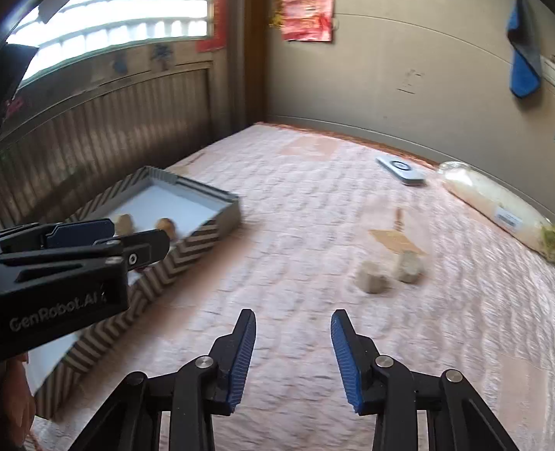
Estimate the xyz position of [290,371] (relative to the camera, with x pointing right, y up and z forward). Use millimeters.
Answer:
(9, -106, 150)

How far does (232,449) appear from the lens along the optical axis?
10.2 cm

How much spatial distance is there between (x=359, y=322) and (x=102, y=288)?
0.187m

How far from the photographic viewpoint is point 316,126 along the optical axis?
0.758 m

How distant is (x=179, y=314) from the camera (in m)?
0.186

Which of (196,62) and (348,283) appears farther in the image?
(196,62)

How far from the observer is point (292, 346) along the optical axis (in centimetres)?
16.6

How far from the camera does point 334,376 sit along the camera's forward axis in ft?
0.476

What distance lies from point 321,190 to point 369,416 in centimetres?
29.5

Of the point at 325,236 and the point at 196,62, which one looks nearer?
the point at 325,236

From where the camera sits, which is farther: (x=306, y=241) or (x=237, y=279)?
(x=306, y=241)

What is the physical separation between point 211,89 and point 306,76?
30.8 cm

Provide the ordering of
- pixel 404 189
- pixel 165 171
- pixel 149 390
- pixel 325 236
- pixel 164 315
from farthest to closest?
pixel 404 189
pixel 165 171
pixel 325 236
pixel 164 315
pixel 149 390

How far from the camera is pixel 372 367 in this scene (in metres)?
0.066

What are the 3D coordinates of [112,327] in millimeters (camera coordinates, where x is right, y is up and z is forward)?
(-144, -81, 154)

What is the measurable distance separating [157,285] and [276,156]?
0.331 metres

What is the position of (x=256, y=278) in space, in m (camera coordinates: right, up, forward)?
(-0.020, -0.050, 0.219)

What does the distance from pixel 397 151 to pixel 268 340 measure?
534mm

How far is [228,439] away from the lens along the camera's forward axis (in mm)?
107

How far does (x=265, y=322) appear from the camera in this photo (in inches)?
7.23

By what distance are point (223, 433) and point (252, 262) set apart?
16.1 cm

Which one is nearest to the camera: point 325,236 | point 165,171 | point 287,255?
point 287,255

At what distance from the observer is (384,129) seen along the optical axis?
0.656m
